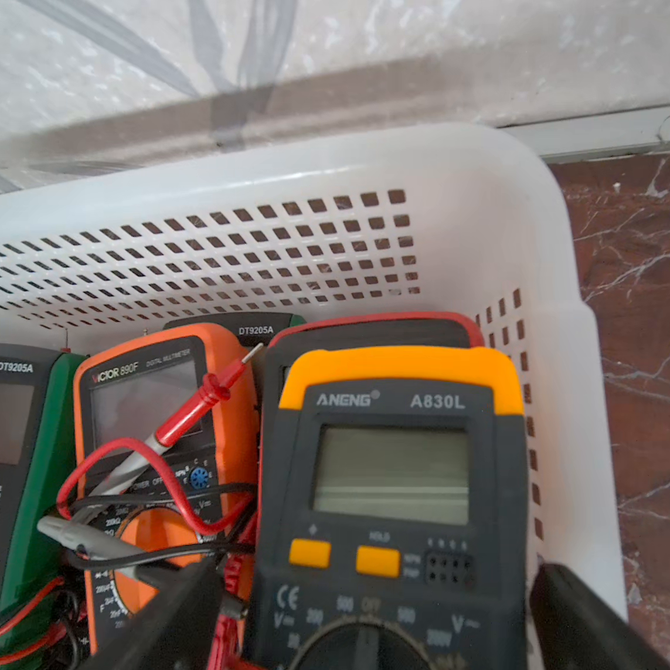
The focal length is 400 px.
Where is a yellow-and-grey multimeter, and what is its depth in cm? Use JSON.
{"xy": [394, 473], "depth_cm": 10.2}
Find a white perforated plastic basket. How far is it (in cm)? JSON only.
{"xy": [248, 184], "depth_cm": 14.8}
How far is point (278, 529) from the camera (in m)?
0.102
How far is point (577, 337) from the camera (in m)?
0.118
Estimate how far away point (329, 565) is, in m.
0.095
